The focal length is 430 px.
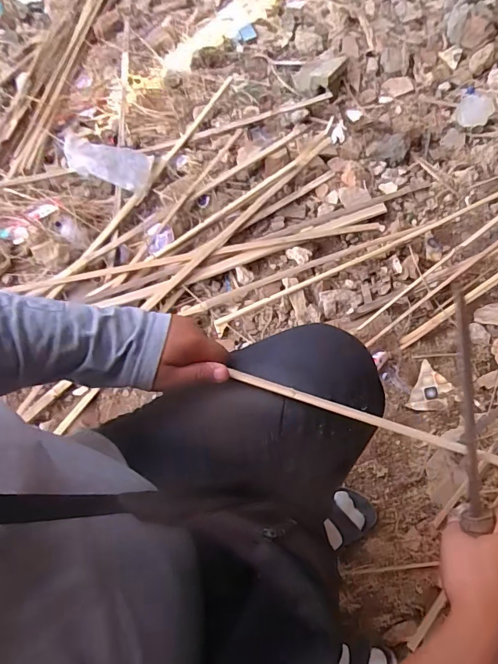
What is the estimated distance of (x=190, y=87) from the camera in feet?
4.352

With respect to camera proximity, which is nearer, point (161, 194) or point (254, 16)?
point (161, 194)

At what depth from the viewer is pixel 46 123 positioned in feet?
4.192

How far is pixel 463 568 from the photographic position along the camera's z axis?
30.2 centimetres

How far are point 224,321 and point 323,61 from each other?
0.885m

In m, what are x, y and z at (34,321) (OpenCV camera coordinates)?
(-0.184, 0.001, 0.448)

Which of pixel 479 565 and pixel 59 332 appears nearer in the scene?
pixel 479 565

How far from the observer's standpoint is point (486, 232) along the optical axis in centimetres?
101.1

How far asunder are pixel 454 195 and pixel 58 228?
0.918 m

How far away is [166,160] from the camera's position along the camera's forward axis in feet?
3.898

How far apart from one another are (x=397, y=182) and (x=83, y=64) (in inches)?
34.77

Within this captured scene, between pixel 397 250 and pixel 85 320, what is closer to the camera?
pixel 85 320

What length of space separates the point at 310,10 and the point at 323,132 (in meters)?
0.529

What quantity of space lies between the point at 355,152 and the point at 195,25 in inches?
27.42

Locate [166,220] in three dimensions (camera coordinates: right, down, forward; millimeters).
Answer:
(-157, -222, 1071)

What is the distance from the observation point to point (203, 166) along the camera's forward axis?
1164 mm

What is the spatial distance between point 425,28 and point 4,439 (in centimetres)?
162.8

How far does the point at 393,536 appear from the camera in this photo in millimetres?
687

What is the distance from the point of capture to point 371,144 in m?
1.148

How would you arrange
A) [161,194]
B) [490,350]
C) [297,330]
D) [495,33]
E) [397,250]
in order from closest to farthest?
[297,330]
[490,350]
[397,250]
[161,194]
[495,33]

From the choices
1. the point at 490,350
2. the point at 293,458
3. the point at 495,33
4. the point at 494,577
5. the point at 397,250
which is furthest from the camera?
the point at 495,33

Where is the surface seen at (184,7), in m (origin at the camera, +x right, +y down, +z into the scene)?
(-0.149, -0.930, 1.574)

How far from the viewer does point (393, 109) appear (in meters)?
1.261
